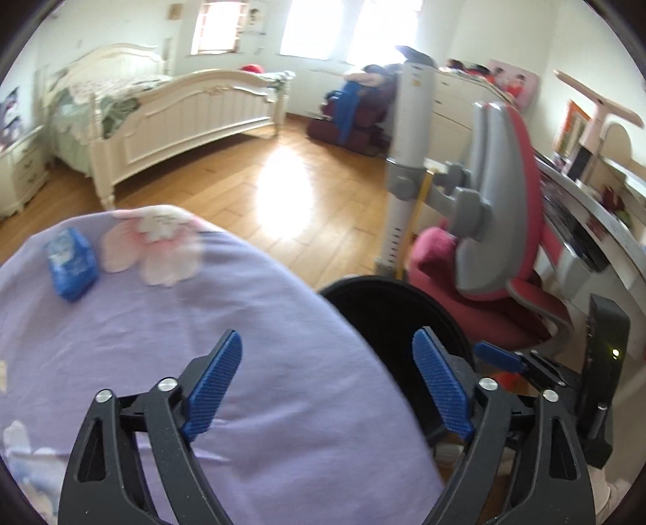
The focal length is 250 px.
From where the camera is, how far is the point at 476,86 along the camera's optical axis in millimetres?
1213

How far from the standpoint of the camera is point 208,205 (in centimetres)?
119.5

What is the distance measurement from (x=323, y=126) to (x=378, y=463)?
8.611 ft

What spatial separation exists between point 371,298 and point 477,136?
0.462 m

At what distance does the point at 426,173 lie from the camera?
47.9cm

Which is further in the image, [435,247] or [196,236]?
[435,247]

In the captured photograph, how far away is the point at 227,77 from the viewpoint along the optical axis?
50.49 inches

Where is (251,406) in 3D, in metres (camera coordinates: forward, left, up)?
(0.134, 0.045, -0.085)

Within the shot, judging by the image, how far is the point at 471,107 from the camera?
4.471 ft

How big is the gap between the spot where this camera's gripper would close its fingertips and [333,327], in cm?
5.8

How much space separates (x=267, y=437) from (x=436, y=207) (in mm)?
475

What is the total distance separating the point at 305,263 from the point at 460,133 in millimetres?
1653

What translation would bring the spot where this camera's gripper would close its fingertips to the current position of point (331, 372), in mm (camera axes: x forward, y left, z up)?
(29, -5, -35)

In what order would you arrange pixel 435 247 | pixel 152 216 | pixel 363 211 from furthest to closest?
1. pixel 363 211
2. pixel 435 247
3. pixel 152 216

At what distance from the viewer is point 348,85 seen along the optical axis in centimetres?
190.7

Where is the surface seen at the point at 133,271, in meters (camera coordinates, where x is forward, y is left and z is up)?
(0.181, 0.175, -0.002)

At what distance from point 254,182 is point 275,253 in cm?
65.7

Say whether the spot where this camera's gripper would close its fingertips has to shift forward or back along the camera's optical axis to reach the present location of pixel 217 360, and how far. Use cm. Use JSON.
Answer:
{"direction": "back", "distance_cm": 4.6}

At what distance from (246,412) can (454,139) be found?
85.80 inches

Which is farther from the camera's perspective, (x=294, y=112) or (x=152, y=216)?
(x=294, y=112)

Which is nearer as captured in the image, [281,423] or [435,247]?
[281,423]

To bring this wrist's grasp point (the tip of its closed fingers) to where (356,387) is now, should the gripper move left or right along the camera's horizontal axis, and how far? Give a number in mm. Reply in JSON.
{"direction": "right", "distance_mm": 22}

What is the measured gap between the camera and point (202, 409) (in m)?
0.067

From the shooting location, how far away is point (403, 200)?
1.566 ft

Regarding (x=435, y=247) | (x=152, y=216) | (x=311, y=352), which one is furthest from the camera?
(x=435, y=247)

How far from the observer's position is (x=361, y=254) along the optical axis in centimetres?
116.6

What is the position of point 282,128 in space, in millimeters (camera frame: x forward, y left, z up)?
(2484, 477, 1604)
